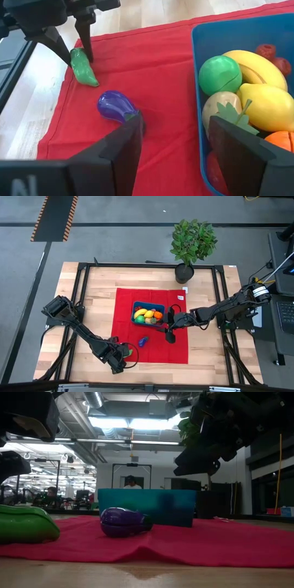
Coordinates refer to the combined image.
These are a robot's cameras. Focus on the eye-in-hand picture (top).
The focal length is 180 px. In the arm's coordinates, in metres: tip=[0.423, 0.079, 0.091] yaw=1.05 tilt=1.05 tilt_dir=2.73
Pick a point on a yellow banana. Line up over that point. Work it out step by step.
Yellow banana: pixel (256, 63)
Spot straight below the gripper: (189, 171)
Offset right in the picture: about 0.090 m
Offset up in the picture: about 0.105 m
Picture right, in the arm's axes = (cos(yaw), sin(yaw)) = (cos(1.05), sin(1.05)) = (0.498, 0.867)
Picture up, in the arm's axes = (-sin(yaw), cos(yaw)) = (-0.867, 0.498)
Move = offset right * picture right + offset up * picture up = 0.090 * (0.498, 0.867) + 0.105 * (-0.867, 0.498) = (-0.046, 0.130) m
Goal = tip + move = (0.423, 0.079) + (-0.046, 0.130) = (0.377, 0.209) m
Distance to move = sqrt((-0.046)^2 + 0.130^2) = 0.138 m
Lined up to begin with (within 0.02 m)? 0.138 >= 0.02, so no
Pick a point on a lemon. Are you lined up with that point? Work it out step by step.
Lemon: pixel (269, 105)
Spot straight below the gripper: (189, 171)
Offset right in the picture: about 0.081 m
Offset up in the picture: about 0.042 m
Picture right, in the arm's axes = (cos(yaw), sin(yaw)) = (cos(1.05), sin(1.05)) = (0.498, 0.867)
Picture up, in the arm's axes = (-sin(yaw), cos(yaw)) = (-0.867, 0.498)
Move = offset right * picture right + offset up * picture up = 0.081 * (0.498, 0.867) + 0.042 * (-0.867, 0.498) = (0.004, 0.091) m
Goal = tip + move = (0.423, 0.079) + (0.004, 0.091) = (0.427, 0.170) m
Distance to move = sqrt(0.004^2 + 0.091^2) = 0.091 m
Lined up (within 0.02 m)? 0.091 >= 0.02, so no
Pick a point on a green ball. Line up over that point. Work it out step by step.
Green ball: pixel (220, 74)
Spot straight below the gripper: (189, 171)
Offset right in the picture: about 0.045 m
Offset up in the picture: about 0.086 m
Picture right, in the arm's axes = (cos(yaw), sin(yaw)) = (cos(1.05), sin(1.05)) = (0.498, 0.867)
Picture up, in the arm's axes = (-sin(yaw), cos(yaw)) = (-0.867, 0.498)
Move = offset right * picture right + offset up * picture up = 0.045 * (0.498, 0.867) + 0.086 * (-0.867, 0.498) = (-0.052, 0.082) m
Goal = tip + move = (0.423, 0.079) + (-0.052, 0.082) = (0.371, 0.161) m
Distance to move = sqrt((-0.052)^2 + 0.082^2) = 0.097 m
Lined up to begin with (within 0.02 m)? 0.097 >= 0.02, so no
